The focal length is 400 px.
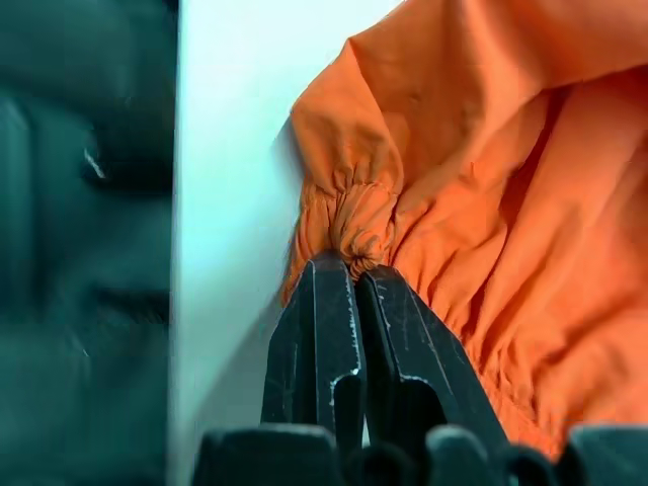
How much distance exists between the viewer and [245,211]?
0.110 m

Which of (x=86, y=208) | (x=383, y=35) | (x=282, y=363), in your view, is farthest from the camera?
(x=86, y=208)

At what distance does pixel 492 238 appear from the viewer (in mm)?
107

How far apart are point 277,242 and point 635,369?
0.103 metres

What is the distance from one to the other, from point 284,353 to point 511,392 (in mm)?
69

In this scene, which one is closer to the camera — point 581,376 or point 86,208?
point 581,376

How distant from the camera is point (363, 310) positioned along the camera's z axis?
0.073m

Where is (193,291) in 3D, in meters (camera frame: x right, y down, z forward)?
(-0.032, 0.013, 0.104)

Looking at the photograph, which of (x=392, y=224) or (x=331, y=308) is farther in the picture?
(x=392, y=224)

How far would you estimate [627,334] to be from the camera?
0.359ft

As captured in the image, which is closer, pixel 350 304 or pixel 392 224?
pixel 350 304

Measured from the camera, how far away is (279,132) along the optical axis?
0.114m

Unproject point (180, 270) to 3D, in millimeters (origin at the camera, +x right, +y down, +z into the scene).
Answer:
(-36, 7, 103)

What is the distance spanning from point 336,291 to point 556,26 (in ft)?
0.242

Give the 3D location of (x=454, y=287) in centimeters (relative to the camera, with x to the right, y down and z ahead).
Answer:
(3.5, 1.2, 10.4)

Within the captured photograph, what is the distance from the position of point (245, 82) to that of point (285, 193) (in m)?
0.033

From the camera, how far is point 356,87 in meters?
0.098

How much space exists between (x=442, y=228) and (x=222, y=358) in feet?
0.222

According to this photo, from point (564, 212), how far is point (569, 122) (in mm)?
25

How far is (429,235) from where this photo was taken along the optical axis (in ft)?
0.347

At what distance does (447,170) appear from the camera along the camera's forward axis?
97 millimetres

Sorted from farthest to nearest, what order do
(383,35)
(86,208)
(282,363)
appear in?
(86,208) → (383,35) → (282,363)

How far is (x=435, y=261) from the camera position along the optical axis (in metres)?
0.105
